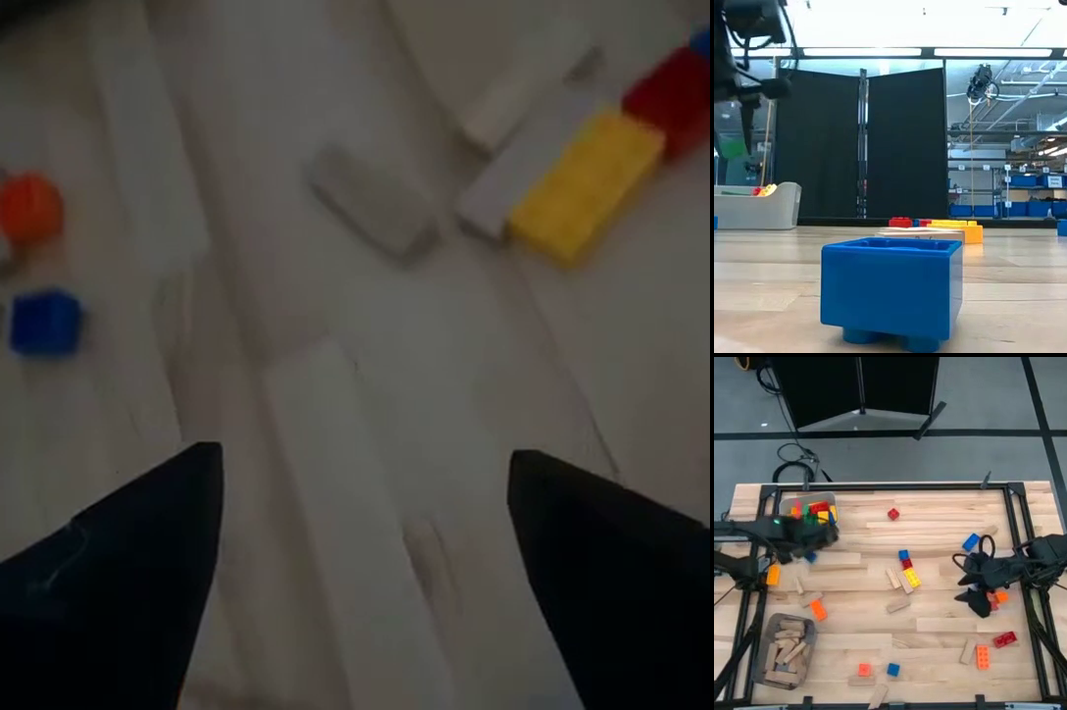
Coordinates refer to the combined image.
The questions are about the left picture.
Query: From the tips of the fingers, how far is it to the yellow brick at pixel 584,186?
[a] 33.8 cm
[b] 21.1 cm
Result: [b]
Query: Wrist camera view: which way, up or down, to aim the gripper at the red brick at pixel 683,93?
[a] down
[b] up
Result: [b]
Query: What forward advance puts the fingertips level with the red brick at pixel 683,93?
[a] 18.6 cm
[b] 9.6 cm
Result: [a]
Query: what sideways move puts the gripper in line with the red brick at pixel 683,93?
[a] right: 14.1 cm
[b] left: 14.1 cm
Result: [a]
